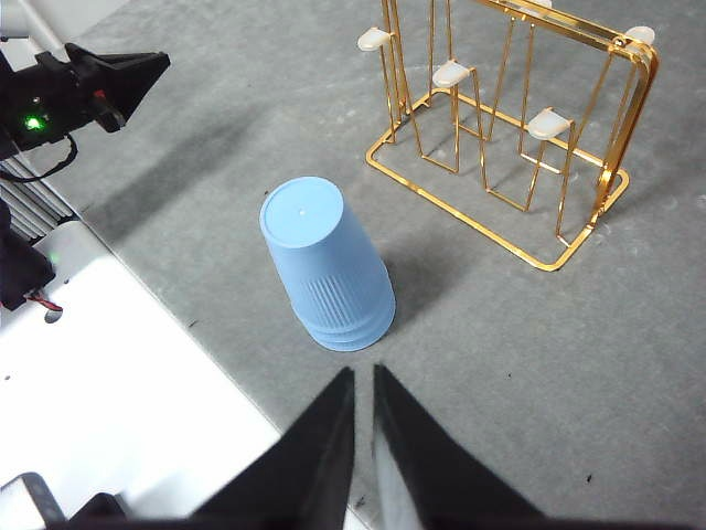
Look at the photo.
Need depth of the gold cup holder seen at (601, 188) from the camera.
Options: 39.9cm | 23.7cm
39.9cm
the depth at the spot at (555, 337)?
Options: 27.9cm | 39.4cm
39.4cm
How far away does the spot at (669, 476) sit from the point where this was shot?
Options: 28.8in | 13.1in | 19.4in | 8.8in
13.1in
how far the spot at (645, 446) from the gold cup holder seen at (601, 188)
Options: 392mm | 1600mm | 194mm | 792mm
194mm
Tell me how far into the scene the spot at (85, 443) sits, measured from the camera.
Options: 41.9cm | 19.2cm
41.9cm
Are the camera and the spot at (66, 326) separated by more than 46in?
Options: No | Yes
No
